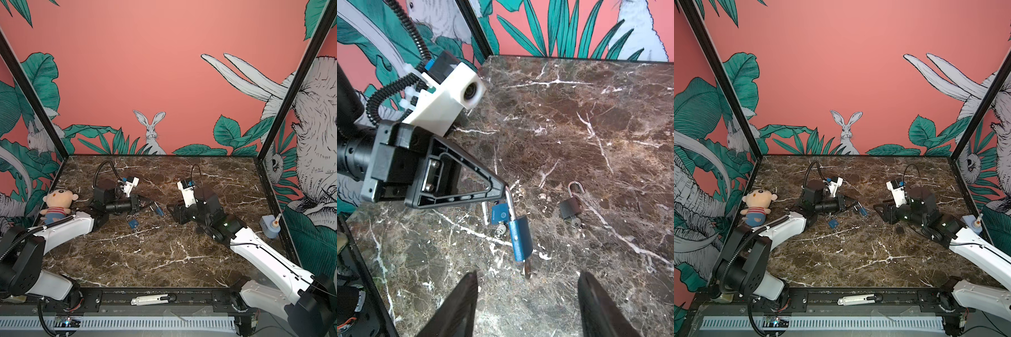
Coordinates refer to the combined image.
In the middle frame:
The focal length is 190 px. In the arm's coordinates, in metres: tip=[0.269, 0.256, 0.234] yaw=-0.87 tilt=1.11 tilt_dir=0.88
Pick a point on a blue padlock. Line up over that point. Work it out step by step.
Blue padlock: at (521, 240)
Spot straight below the gripper: (578, 303)
Error right in the image ≈ -0.026 m
Error up in the image ≈ 0.040 m
Image right, in the arm's axes = (cos(yaw), sin(yaw)) = (cos(-0.87), sin(-0.87)) = (0.645, -0.764)
Image up, in the arm's axes = (-sin(yaw), cos(yaw)) = (0.764, 0.645)
Move = error right × image right + error up × image up = -0.026 × (0.645, -0.764) + 0.040 × (0.764, 0.645) = (0.014, 0.046) m
Goal = tip + move = (0.269, 0.256) + (0.014, 0.046) = (0.283, 0.302) m
Length of the move = √(0.014² + 0.046²) = 0.048 m
Lined up before moving (within 0.02 m)? 0.048 ≥ 0.02, so no
